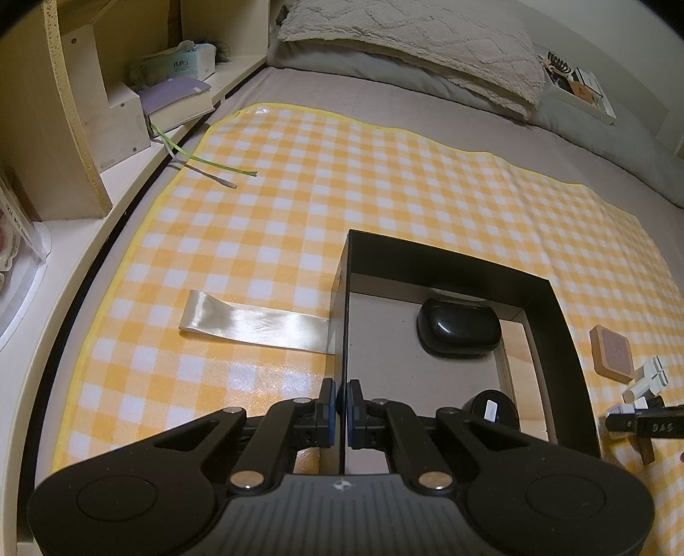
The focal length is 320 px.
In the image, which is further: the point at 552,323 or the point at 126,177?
the point at 126,177

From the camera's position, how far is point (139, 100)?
259 millimetres

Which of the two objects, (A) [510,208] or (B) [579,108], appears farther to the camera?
(B) [579,108]

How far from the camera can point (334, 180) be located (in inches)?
14.39

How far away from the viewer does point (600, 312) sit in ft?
1.084

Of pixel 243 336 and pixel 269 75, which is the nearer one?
pixel 243 336

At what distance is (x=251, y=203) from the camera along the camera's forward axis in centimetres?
31.4

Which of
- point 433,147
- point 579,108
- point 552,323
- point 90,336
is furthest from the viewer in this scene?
point 579,108

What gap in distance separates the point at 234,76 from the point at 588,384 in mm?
767

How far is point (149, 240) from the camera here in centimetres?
25.9

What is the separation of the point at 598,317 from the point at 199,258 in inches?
18.73

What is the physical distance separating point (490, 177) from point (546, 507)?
0.531 m

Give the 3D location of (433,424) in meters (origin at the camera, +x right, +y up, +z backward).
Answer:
(0.029, -0.035, -0.094)

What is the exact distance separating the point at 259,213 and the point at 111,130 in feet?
0.742

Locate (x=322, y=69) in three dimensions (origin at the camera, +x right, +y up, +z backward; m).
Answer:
(-0.048, 0.593, -0.616)

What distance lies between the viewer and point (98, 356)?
0.627 feet

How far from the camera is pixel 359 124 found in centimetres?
46.3

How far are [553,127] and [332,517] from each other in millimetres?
1084

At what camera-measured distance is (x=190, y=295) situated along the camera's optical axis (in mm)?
222

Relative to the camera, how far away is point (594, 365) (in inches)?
11.07

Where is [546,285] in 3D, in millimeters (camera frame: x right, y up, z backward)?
(186, 25, -248)

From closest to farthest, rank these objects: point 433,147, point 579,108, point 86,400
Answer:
point 86,400 < point 433,147 < point 579,108

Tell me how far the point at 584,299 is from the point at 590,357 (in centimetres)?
9.5
